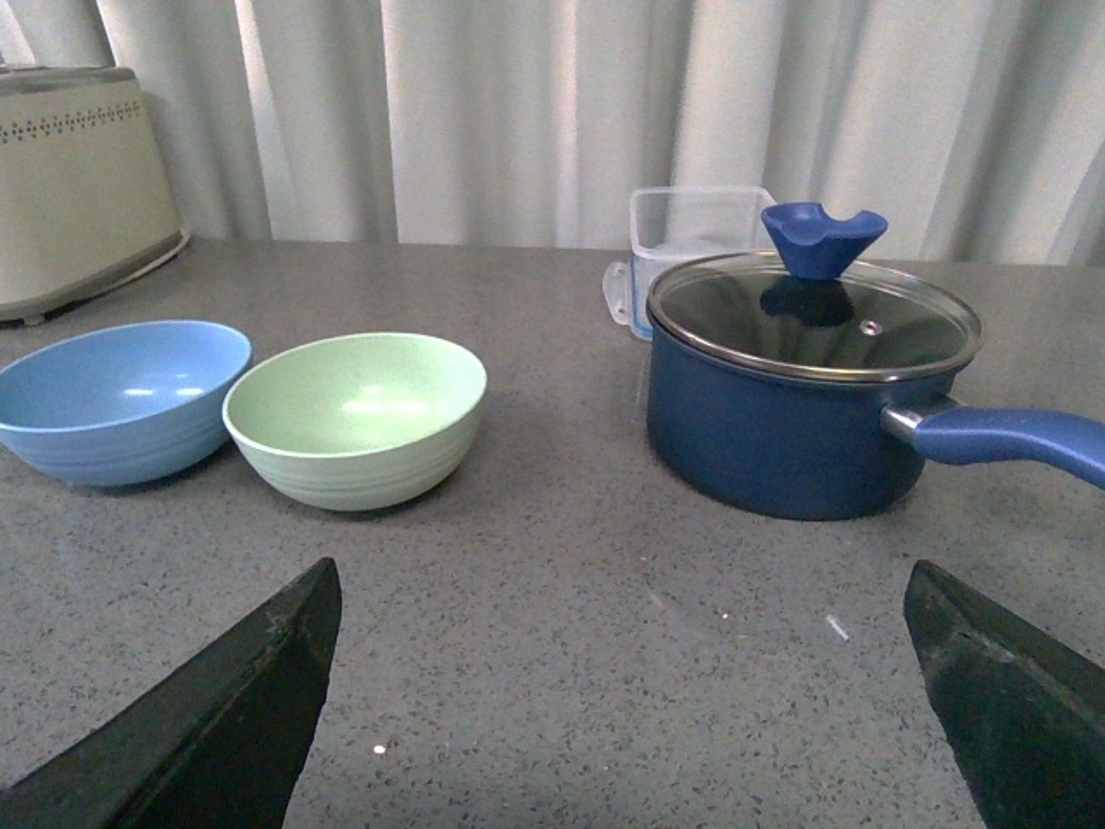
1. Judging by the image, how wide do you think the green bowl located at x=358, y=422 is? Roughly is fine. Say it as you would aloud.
One hundred twenty-six millimetres.
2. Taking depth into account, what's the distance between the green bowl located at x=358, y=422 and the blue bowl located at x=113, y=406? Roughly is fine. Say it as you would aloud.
One hundred fifty-seven millimetres.
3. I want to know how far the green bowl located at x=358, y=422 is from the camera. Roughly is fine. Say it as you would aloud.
Four hundred twenty-two millimetres.
